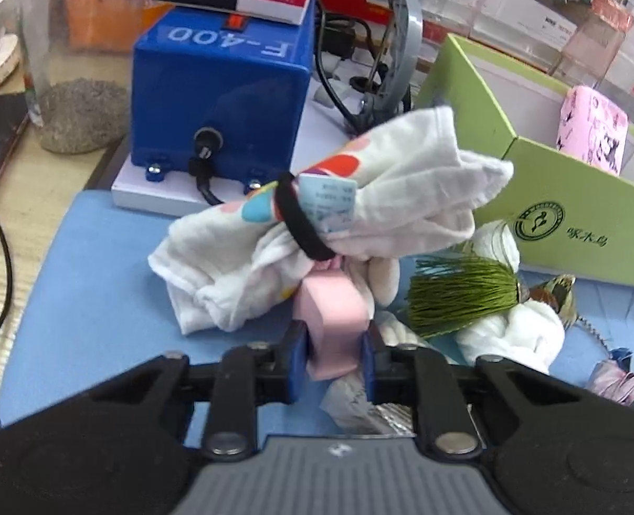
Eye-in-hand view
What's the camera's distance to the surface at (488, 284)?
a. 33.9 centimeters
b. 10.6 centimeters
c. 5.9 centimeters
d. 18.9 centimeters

d

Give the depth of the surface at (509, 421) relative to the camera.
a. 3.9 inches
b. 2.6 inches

b

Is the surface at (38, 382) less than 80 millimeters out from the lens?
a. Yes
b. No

b

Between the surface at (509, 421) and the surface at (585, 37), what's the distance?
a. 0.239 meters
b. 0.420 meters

b

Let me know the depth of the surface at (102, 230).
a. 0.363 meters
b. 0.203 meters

b

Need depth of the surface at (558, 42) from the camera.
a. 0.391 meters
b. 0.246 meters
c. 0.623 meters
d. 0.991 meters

a

